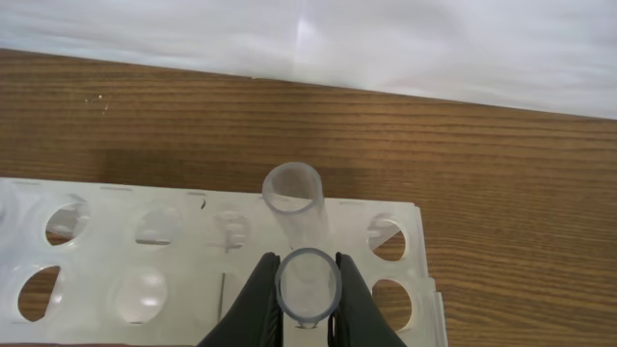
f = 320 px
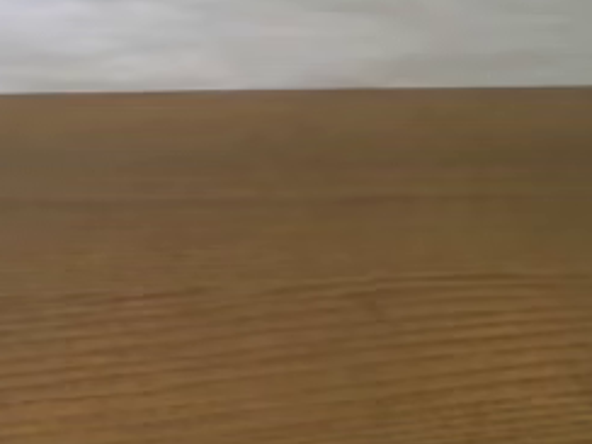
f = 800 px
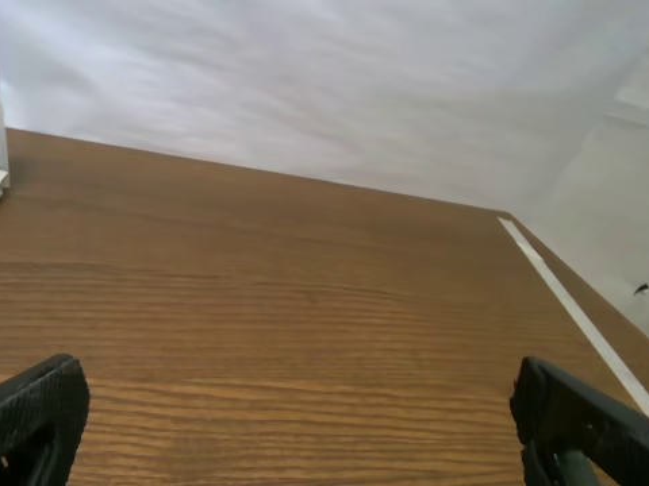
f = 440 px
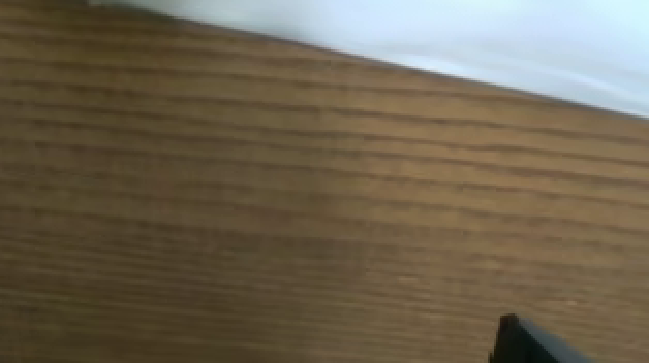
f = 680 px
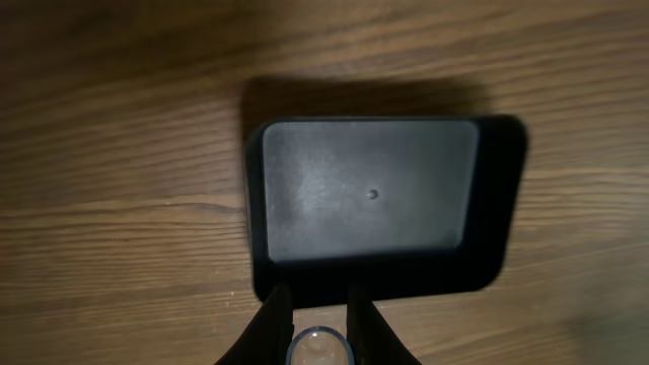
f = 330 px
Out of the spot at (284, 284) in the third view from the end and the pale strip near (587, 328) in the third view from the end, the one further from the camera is the pale strip near (587, 328) in the third view from the end.
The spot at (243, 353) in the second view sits 37 centimetres from the camera.
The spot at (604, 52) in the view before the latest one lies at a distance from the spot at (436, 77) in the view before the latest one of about 6 centimetres.
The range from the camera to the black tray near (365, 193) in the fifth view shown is 25 centimetres.
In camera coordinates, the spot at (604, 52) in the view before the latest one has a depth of 27 centimetres.
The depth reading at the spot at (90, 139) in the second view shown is 55 centimetres.
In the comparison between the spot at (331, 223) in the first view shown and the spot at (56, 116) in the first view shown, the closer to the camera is the spot at (331, 223) in the first view shown.
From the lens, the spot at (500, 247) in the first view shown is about 23 centimetres away.
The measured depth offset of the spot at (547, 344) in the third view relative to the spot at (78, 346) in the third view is 17 centimetres.
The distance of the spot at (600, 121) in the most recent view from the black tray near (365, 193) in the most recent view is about 20 centimetres.
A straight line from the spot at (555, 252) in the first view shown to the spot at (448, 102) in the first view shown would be 14 centimetres long.
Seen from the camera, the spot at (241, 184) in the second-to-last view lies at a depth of 24 centimetres.
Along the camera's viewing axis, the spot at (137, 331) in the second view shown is 38 centimetres out.
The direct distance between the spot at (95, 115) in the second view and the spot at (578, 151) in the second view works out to 35 centimetres.
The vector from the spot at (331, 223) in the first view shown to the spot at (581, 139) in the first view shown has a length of 29 centimetres.
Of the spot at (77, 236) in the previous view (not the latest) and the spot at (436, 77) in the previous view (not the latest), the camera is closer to the spot at (77, 236) in the previous view (not the latest).
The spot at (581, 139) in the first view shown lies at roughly 28 centimetres from the camera.
